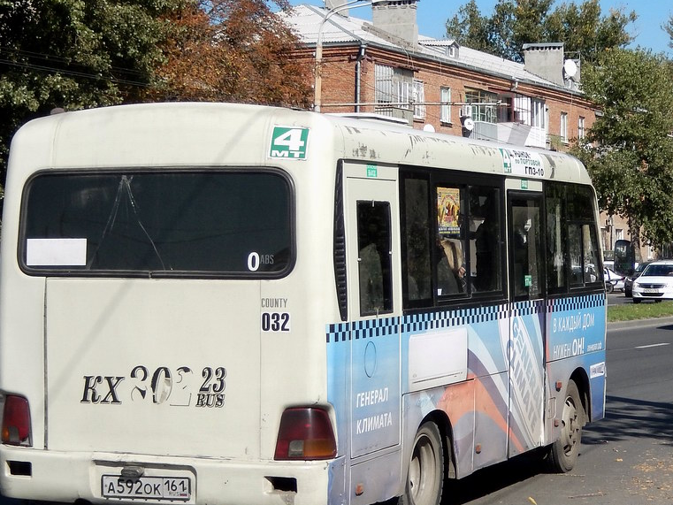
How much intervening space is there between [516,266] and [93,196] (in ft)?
12.4

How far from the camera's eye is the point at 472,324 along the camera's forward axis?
8.65 meters

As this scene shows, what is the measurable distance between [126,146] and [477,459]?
137 inches

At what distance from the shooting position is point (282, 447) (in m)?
6.60

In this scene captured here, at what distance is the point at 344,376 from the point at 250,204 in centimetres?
111

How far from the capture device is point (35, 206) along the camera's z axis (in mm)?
7319

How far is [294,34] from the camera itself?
40.4 meters

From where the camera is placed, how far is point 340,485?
6.72 m

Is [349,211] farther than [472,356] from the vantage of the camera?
No

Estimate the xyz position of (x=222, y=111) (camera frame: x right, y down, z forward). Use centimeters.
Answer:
(-66, -82, 696)

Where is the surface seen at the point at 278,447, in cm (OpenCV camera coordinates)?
(-32, 107, 660)

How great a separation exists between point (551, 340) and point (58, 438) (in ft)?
15.6

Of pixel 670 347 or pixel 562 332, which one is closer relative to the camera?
pixel 562 332

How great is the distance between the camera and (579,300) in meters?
11.0

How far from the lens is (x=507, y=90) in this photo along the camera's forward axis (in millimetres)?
60974

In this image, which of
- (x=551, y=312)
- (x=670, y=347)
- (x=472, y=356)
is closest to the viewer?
(x=472, y=356)

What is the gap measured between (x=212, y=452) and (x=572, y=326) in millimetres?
4966

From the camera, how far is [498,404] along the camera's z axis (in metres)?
9.07

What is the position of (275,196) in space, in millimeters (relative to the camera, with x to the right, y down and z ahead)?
(-346, -316, 6805)

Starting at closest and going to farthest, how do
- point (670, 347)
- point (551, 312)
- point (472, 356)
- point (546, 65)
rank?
point (472, 356)
point (551, 312)
point (670, 347)
point (546, 65)

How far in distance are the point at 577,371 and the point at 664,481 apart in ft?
4.18

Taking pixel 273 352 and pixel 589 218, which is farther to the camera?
pixel 589 218

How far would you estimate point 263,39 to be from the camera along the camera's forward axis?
1471 inches
